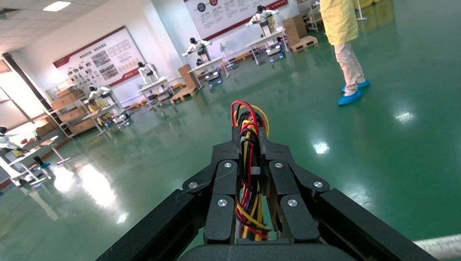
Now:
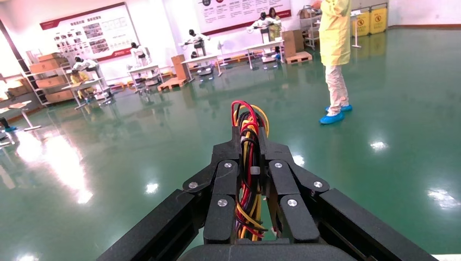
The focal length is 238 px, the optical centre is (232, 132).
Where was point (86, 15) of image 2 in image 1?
[92, 46]
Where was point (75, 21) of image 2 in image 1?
[83, 53]
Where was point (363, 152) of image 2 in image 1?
[390, 126]
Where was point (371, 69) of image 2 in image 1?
[382, 39]
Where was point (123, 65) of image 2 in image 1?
[134, 85]
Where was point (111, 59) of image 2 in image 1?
[122, 82]
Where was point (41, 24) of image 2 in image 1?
[54, 62]
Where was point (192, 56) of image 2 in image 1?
[198, 64]
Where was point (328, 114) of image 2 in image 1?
[345, 94]
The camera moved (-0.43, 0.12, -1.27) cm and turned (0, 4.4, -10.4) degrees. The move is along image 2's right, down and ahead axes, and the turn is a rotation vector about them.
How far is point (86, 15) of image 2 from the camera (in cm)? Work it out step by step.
Same point in image 1: (92, 46)
Lens distortion: small
Corrected for the turn = (92, 46) rotated by (0, -4.4, 10.4) degrees = (85, 15)
Parallax in x = 85 − 86 = -1 px, too small to triangulate
Depth by eye ≈ 694.0 cm
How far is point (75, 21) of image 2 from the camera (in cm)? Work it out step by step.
Same point in image 1: (83, 53)
Lens distortion: small
Corrected for the turn = (83, 53) rotated by (0, -4.4, 10.4) degrees = (74, 20)
Parallax in x = 74 − 75 = -1 px, too small to triangulate
Depth by eye ≈ 699.6 cm
